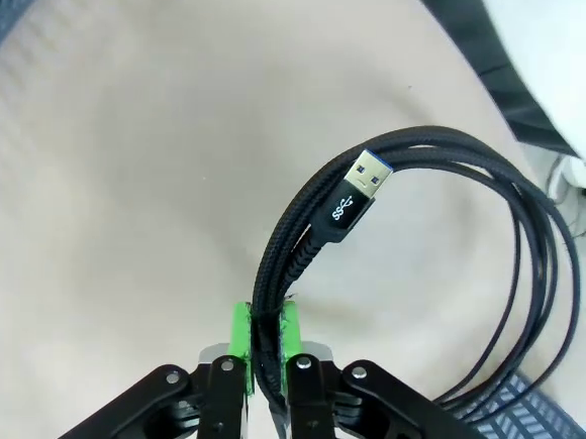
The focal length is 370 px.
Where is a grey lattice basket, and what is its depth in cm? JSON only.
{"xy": [535, 429], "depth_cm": 18.8}
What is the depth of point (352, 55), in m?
0.198
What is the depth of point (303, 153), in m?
0.215
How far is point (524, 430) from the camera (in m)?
0.196
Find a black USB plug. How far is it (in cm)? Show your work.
Pixel: (351, 197)
Edge pixels: (318, 239), (381, 159)
Apparent size = √((381 − 318)² + (239 − 159)²) = 102 px
True size ≈ 3.4 cm
Distance from the camera = focal length × true size / apparent size = 370 × 3.4 / 102 = 12.3 cm
